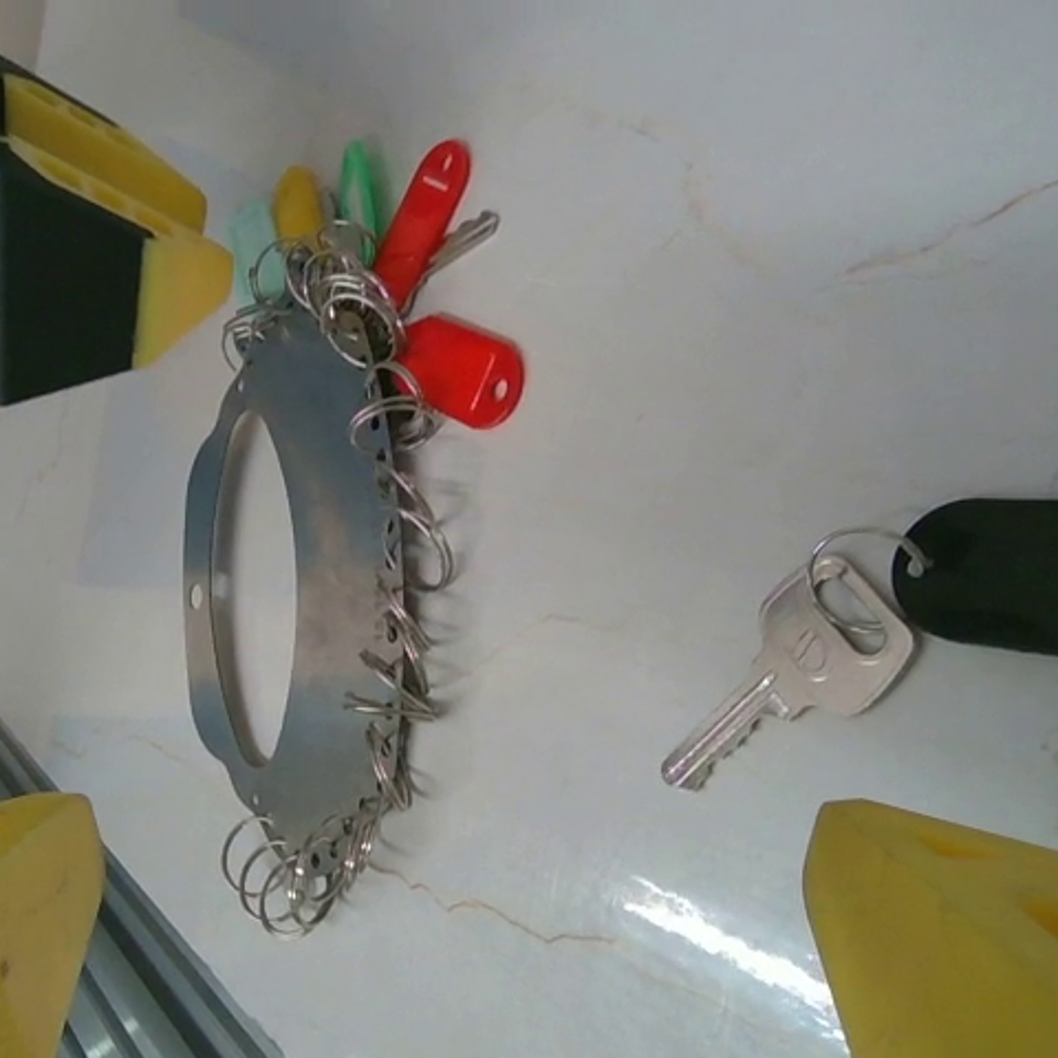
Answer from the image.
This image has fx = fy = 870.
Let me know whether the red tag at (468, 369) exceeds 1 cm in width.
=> Yes.
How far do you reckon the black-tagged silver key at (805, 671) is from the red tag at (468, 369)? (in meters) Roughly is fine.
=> 0.11
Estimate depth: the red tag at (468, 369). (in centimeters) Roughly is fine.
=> 21
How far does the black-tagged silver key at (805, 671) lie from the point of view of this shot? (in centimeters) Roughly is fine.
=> 14
